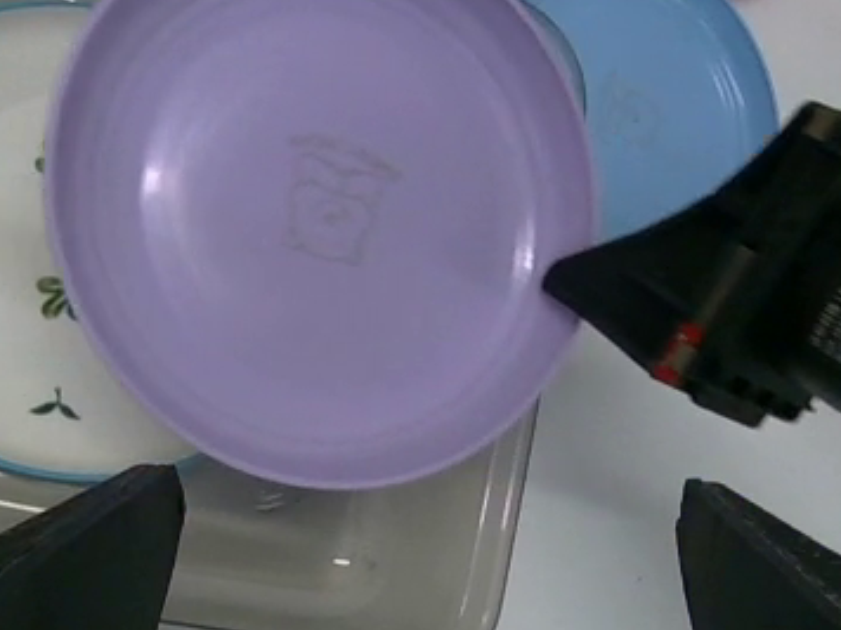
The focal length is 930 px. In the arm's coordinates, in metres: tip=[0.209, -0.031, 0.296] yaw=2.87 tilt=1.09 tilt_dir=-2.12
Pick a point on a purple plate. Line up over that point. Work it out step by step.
Purple plate: at (322, 161)
Where the gripper would land: (139, 505)
Gap right in the picture: about 0.038 m
Gap up in the picture: about 0.121 m
Picture right, in the arm's axes = (cos(yaw), sin(yaw)) = (cos(2.87), sin(2.87)) = (-0.963, 0.268)
Picture up, in the arm's axes = (-sin(yaw), cos(yaw)) = (-0.268, -0.963)
Move = gap right * picture right + gap up * picture up = 0.038 * (-0.963, 0.268) + 0.121 * (-0.268, -0.963) = (-0.069, -0.106) m
Target = tip + move = (0.209, -0.031) + (-0.069, -0.106) = (0.140, -0.137) m
Length of the move = sqrt((-0.069)^2 + (-0.106)^2) = 0.126 m
Lined up already (within 0.02 m)? 0.126 >= 0.02, so no
